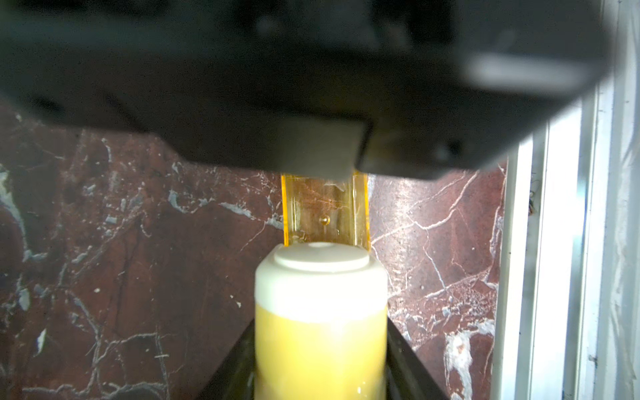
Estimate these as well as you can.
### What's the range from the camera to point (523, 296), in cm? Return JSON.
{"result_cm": 14.6}

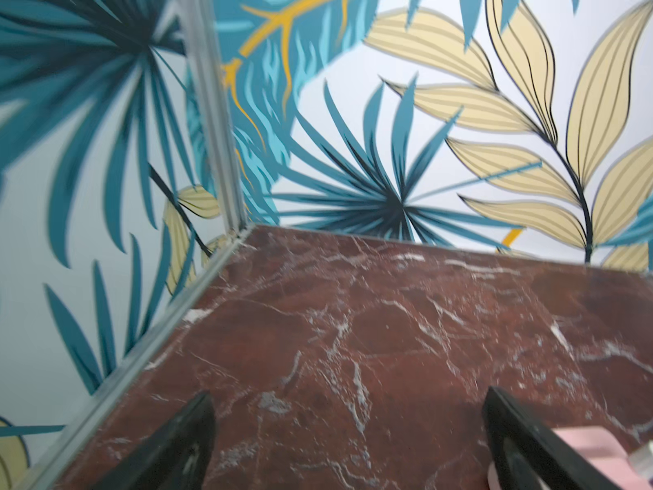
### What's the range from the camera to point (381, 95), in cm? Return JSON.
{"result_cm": 40.7}

